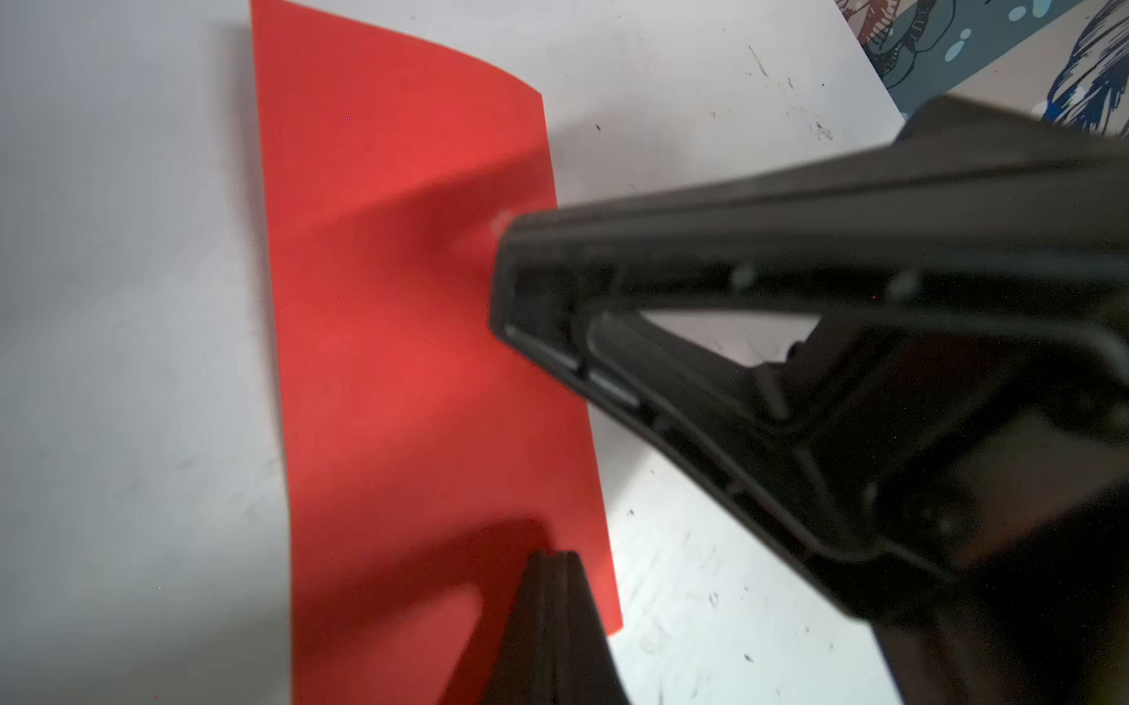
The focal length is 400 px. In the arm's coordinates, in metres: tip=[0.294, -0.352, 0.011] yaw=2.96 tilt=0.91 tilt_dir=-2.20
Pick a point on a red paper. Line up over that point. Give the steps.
Red paper: at (441, 456)
Where the gripper would land: (548, 564)
Error right in the image ~ -0.029 m
Error up in the image ~ 0.024 m
Image right, in the arm's axes = (cos(yaw), sin(yaw)) = (cos(2.96), sin(2.96)) = (-0.984, 0.181)
Image up, in the arm's axes = (-sin(yaw), cos(yaw)) = (-0.181, -0.984)
Move = error right * image right + error up * image up = -0.029 * (-0.984, 0.181) + 0.024 * (-0.181, -0.984) = (0.024, -0.029) m
Target = tip + move = (0.294, -0.352) + (0.024, -0.029) = (0.318, -0.381) m
Distance to move = sqrt(0.024**2 + (-0.029)**2) = 0.038 m
Lined up before moving (within 0.02 m)? 0.038 >= 0.02, so no
